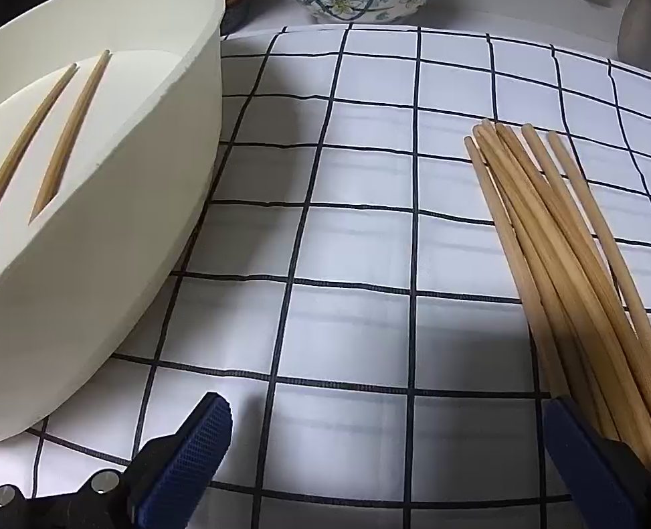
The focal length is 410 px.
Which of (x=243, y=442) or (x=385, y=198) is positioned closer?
(x=243, y=442)

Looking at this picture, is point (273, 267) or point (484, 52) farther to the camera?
point (484, 52)

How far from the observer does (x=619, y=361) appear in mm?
121

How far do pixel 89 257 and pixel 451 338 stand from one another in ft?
0.40

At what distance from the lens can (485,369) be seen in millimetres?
135

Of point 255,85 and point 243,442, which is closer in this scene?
point 243,442

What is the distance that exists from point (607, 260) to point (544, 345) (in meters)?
0.06

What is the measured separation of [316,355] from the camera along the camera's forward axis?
0.462 ft

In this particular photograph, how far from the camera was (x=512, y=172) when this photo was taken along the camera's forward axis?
0.590 ft

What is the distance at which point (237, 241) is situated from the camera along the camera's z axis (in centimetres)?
17.0

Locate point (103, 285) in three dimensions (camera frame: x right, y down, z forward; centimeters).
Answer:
(-6.5, 0.5, 10.7)

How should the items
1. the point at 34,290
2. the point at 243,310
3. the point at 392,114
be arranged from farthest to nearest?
the point at 392,114 > the point at 243,310 > the point at 34,290

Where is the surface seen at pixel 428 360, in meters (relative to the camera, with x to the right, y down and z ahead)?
(0.036, 0.034, 0.138)

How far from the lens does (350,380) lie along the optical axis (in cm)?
13.5

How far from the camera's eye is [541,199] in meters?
0.17

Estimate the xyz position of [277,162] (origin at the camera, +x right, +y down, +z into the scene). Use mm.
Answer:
(-24, -49, 194)

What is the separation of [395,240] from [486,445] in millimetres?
87

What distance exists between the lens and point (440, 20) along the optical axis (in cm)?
29.4

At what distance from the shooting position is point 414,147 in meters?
0.20

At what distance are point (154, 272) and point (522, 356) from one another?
0.14 meters

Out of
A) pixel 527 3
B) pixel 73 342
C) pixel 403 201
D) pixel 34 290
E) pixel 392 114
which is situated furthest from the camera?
pixel 527 3

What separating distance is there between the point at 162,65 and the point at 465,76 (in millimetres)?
182

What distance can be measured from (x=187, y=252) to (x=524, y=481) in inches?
6.18
